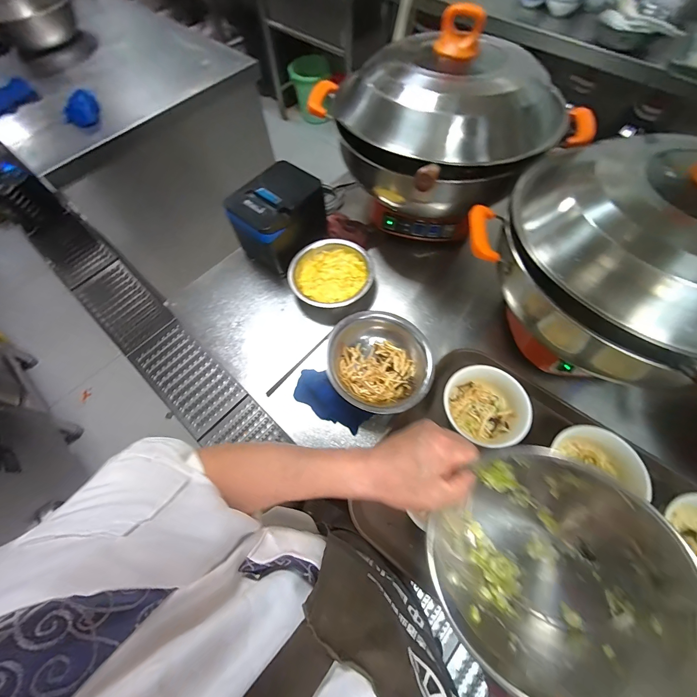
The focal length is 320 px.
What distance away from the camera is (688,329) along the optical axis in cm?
40.5

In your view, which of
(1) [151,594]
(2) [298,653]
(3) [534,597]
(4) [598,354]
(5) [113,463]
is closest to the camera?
(1) [151,594]

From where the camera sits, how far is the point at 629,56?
3.876 feet

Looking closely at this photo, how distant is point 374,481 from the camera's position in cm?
25.9

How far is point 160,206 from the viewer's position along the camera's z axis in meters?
1.536

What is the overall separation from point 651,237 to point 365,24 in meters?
2.027

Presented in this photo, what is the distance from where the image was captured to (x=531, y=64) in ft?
1.798

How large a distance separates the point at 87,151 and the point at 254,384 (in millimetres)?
1005

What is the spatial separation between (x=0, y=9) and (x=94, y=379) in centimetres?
152.9

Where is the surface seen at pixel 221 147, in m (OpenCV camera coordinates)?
(-0.549, -0.871, 1.373)

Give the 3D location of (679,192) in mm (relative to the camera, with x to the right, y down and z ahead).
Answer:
(368, -174, 353)

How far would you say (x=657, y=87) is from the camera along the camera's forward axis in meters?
1.199

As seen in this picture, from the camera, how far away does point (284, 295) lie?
70.6cm

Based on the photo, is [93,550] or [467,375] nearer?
[93,550]

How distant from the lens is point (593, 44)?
48.01 inches

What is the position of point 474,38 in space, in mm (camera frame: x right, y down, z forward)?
(197, -485, 496)

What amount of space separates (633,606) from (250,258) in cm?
81.7

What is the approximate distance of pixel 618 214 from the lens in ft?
1.375

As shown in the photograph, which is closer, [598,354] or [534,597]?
[534,597]

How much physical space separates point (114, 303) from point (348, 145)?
1.790 meters

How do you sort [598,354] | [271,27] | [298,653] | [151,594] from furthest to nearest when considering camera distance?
[271,27] > [598,354] > [298,653] > [151,594]

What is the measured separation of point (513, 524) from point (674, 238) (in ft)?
1.330

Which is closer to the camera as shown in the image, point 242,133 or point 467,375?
point 467,375
